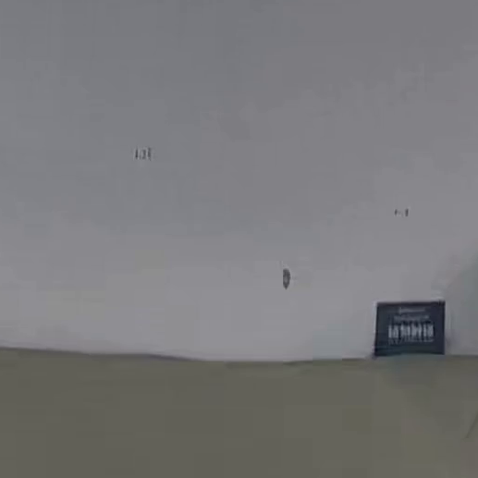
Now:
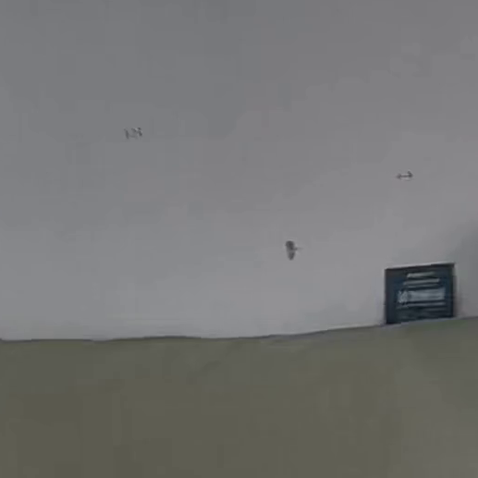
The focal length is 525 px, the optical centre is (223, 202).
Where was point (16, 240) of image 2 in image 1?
[19, 249]
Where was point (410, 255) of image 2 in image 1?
[402, 291]
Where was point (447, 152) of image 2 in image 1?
[444, 191]
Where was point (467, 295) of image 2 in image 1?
[456, 333]
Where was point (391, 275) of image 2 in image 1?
[382, 309]
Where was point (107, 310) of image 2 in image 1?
[103, 324]
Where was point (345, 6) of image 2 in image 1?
[352, 46]
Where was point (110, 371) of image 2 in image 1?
[101, 380]
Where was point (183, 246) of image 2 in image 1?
[182, 267]
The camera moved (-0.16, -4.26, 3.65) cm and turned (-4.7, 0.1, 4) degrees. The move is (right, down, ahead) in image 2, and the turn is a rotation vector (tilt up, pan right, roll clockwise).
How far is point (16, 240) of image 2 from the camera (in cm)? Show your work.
In image 1: (19, 249)
Lens distortion: too large to triangulate
Estimated depth ≈ 120.8 cm
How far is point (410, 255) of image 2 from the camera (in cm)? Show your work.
In image 1: (402, 291)
Lens distortion: too large to triangulate
Estimated depth ≈ 118.7 cm
